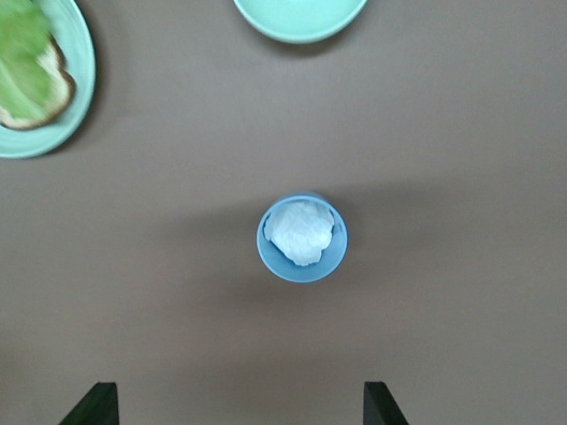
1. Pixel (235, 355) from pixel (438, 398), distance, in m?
about 0.26 m
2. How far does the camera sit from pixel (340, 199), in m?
about 0.46 m
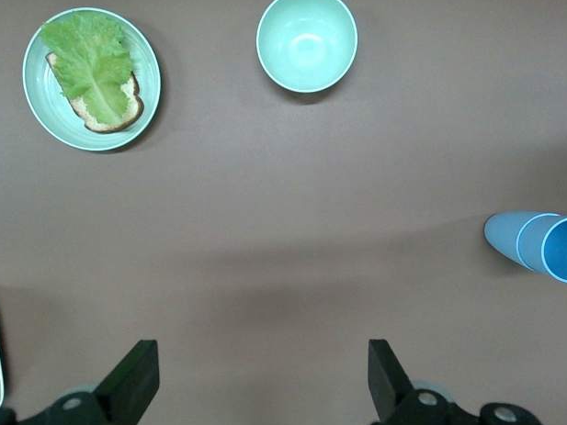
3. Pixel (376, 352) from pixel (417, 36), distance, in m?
about 0.52 m
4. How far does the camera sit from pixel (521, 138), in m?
about 0.53 m
